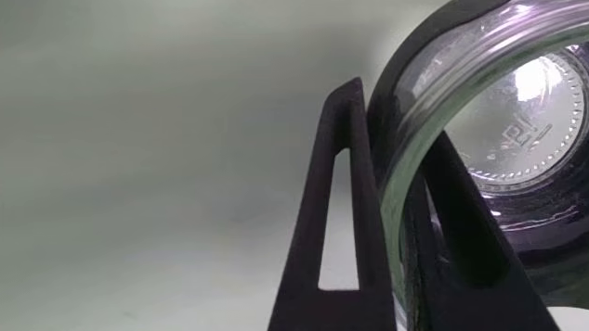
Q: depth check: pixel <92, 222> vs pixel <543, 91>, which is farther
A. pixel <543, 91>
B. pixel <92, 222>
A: B.
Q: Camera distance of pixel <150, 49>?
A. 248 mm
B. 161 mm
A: B.
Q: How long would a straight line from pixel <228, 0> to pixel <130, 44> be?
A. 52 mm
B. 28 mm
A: B.
